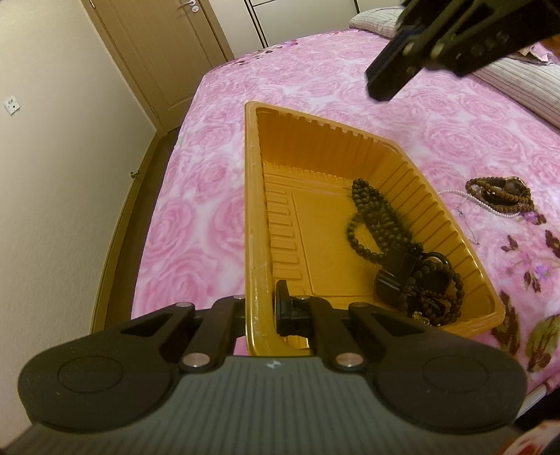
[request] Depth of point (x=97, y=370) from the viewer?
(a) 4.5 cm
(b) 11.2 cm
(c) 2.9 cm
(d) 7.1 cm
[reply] (a)
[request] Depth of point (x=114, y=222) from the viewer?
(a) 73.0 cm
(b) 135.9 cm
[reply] (b)
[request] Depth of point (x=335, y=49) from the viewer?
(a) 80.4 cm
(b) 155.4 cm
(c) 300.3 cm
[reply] (a)
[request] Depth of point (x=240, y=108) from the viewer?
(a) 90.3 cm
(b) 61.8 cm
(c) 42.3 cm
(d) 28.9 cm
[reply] (b)
